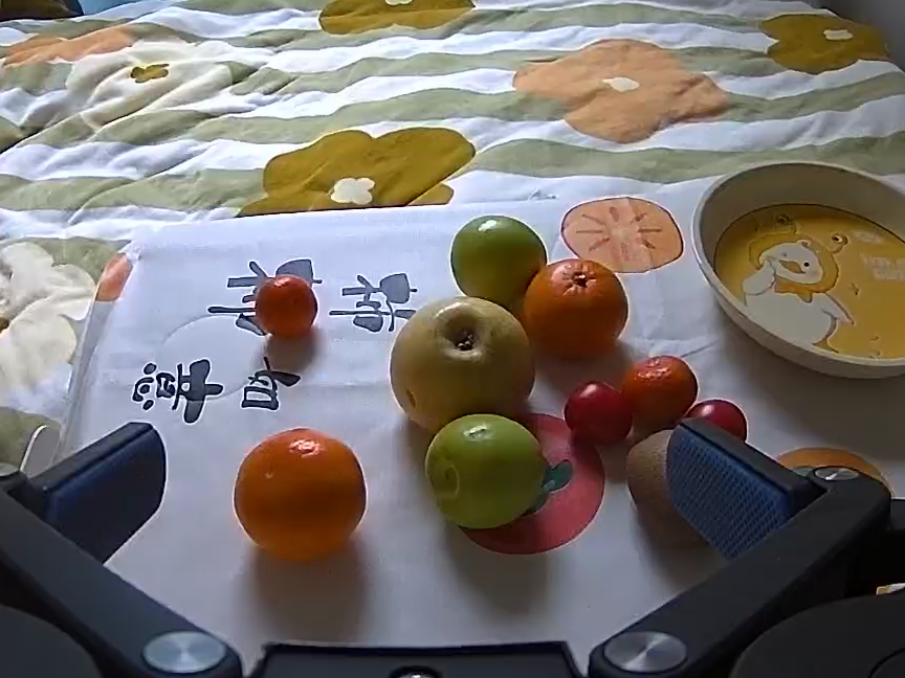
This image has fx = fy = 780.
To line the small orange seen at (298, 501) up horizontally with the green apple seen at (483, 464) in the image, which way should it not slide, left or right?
Left.
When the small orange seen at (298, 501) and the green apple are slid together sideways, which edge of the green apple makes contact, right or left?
Left.
